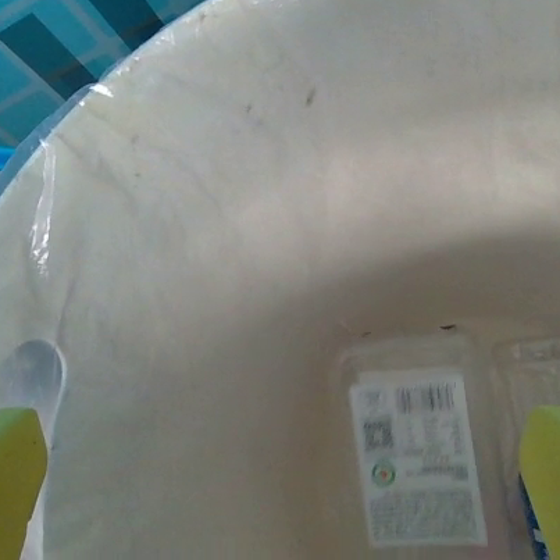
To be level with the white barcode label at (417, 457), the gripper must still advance 16 cm.
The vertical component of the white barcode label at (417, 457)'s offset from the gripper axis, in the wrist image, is 19 cm down.
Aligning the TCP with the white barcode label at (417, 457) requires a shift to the right.
